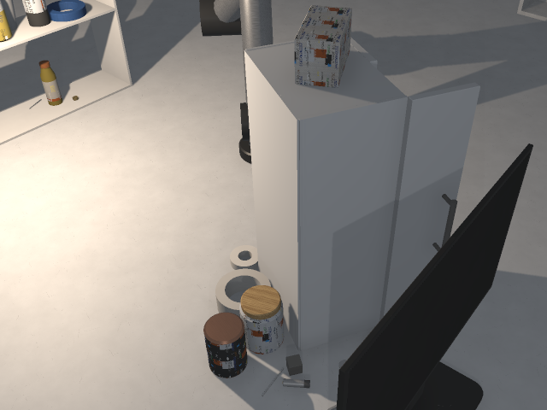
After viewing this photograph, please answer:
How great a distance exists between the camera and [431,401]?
1.07 m

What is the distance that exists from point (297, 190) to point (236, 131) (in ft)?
2.98

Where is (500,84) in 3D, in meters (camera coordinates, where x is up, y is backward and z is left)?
(0.405, -1.982, -0.760)

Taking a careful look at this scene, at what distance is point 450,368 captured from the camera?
1123mm

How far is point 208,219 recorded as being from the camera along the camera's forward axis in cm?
149.4

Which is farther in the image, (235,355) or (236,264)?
(236,264)

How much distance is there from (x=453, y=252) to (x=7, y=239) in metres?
1.09

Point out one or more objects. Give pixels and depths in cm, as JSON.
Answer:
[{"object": "jar", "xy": [262, 319], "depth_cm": 110.7}, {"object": "block", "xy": [294, 365], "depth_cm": 112.3}, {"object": "can", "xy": [226, 344], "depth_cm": 106.9}]

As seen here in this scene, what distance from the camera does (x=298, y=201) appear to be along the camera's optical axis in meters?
0.94

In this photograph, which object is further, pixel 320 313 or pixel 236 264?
pixel 236 264

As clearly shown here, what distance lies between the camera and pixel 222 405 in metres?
1.09

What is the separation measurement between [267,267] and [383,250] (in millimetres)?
280

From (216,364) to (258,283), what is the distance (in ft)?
0.71

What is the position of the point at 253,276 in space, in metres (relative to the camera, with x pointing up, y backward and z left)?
(-0.151, -1.273, 0.042)

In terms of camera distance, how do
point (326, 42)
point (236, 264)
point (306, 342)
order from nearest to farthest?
point (326, 42), point (306, 342), point (236, 264)

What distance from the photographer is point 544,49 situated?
2.17 m

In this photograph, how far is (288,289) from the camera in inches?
44.68

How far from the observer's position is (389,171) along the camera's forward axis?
3.163ft
